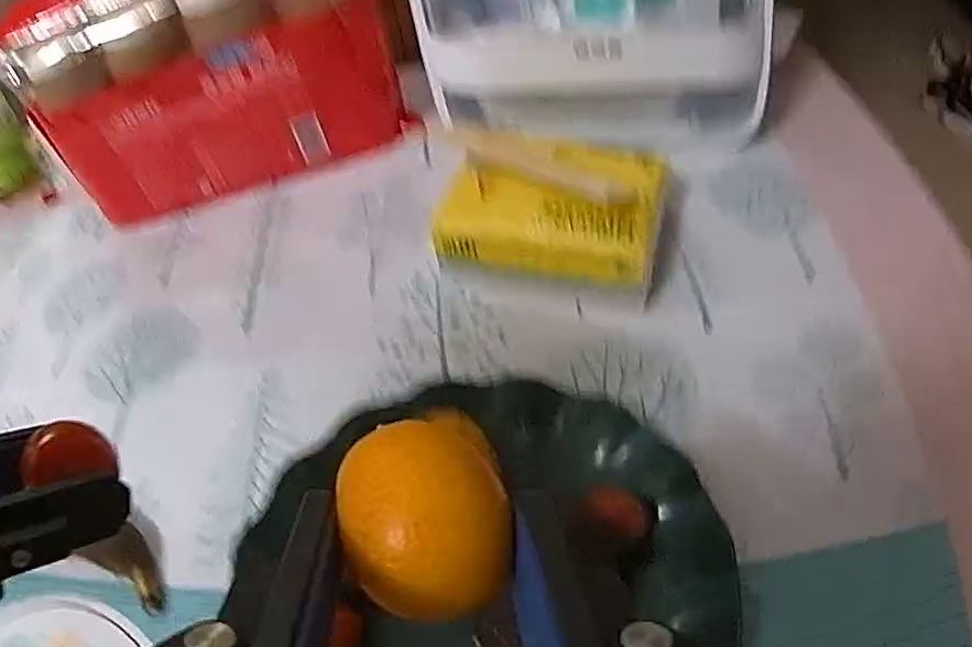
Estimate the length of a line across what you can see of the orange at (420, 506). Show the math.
Physical size ≈ 3.4 cm
Edge pixels: (399, 422), (449, 619)
Apparent size = √((449 - 399)² + (619 - 422)²) = 203 px
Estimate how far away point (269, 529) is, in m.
0.322
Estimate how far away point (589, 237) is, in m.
0.366
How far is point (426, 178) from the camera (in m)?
0.508
